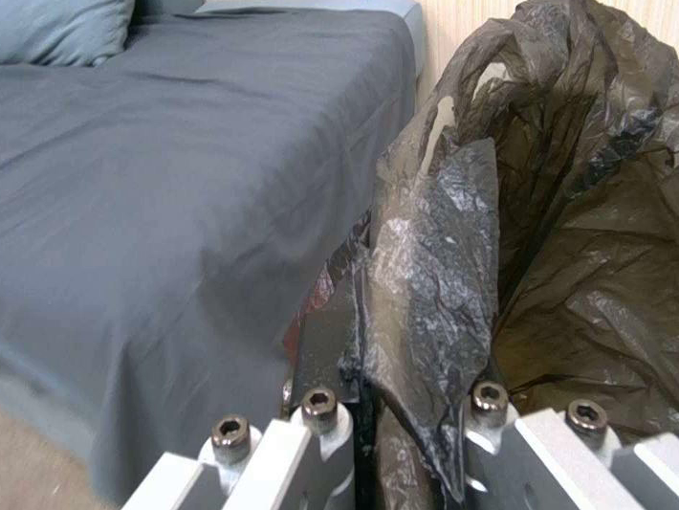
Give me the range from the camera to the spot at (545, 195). 18.0cm
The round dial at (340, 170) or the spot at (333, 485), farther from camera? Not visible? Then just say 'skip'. skip
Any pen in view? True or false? false
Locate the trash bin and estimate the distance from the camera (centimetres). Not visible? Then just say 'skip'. (623, 277), 18.0cm
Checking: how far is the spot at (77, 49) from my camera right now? 87.7cm
